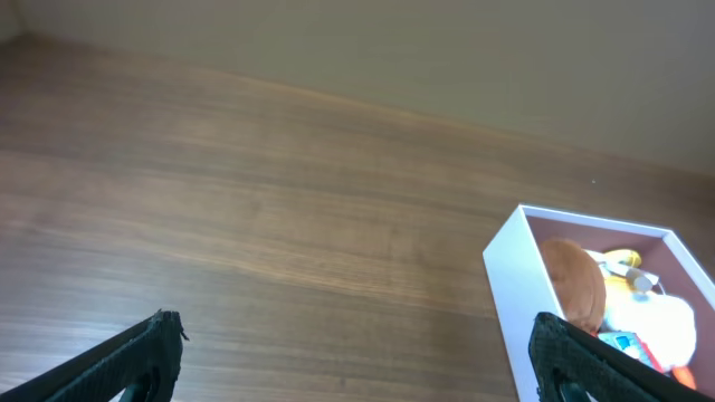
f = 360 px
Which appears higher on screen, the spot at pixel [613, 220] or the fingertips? the spot at pixel [613, 220]
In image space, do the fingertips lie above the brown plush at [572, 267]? no
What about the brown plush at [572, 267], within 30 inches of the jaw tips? yes
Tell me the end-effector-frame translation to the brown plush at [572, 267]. 8.4 inches to the right, then 5.7 inches down, then 8.8 inches forward
